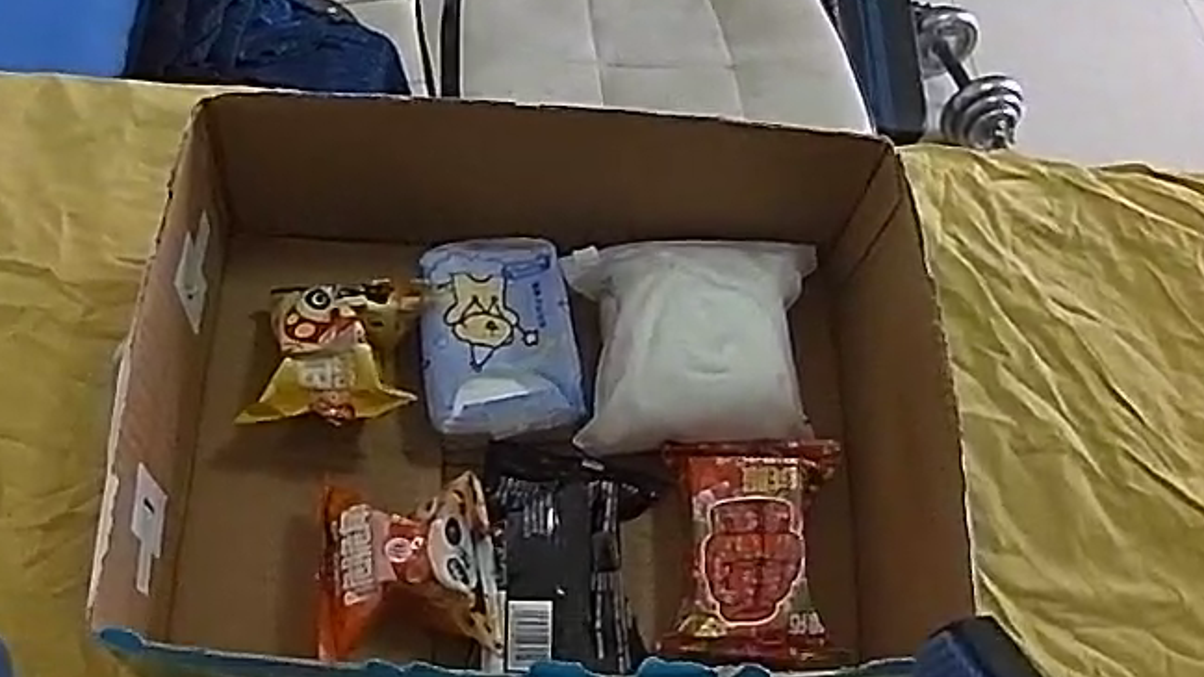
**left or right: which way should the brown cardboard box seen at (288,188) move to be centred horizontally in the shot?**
right

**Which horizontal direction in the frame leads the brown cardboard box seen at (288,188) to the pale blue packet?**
right

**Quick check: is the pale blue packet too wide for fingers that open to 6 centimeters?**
yes

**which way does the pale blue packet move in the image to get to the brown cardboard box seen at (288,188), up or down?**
up

